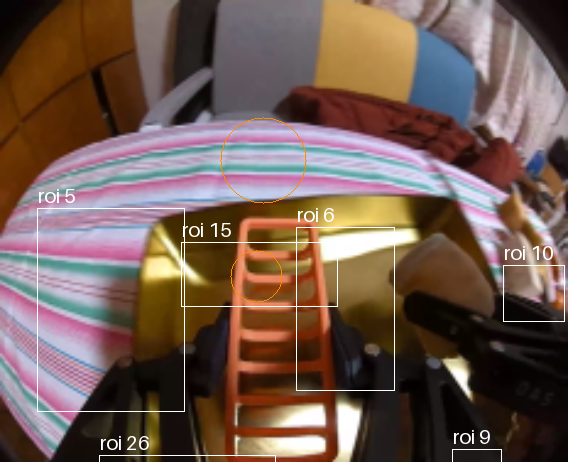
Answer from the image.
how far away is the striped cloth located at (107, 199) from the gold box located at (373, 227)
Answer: around 318 mm
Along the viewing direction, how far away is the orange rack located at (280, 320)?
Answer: around 154 mm
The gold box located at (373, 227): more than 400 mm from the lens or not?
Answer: no
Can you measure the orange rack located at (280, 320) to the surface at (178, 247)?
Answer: around 99 mm
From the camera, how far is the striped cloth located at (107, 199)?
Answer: around 214 mm
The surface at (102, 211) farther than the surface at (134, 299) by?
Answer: around 48 mm
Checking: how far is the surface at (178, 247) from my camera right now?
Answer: around 164 mm
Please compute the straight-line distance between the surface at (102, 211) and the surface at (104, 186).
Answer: around 53 mm
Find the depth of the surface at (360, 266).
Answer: around 182 mm
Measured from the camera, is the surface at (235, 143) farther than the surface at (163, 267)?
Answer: yes
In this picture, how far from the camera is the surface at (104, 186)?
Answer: around 225 mm
